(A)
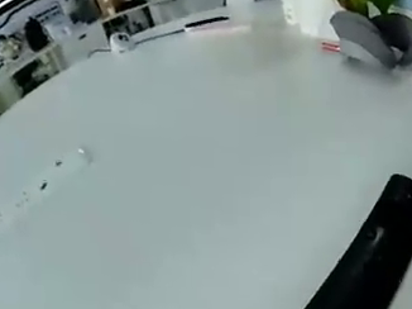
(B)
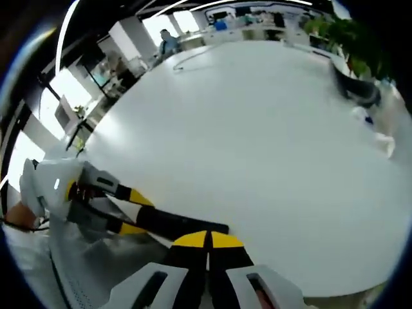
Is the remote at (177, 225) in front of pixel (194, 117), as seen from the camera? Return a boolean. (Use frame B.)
true
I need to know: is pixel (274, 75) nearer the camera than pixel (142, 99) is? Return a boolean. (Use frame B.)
true
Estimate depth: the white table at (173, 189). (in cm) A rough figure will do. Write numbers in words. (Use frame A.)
twenty-one centimetres
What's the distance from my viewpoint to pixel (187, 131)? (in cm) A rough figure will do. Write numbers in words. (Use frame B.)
twenty-seven centimetres
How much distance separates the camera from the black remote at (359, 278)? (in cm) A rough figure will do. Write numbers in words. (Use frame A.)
eleven centimetres
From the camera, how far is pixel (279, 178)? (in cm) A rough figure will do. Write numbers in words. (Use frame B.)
seventeen centimetres
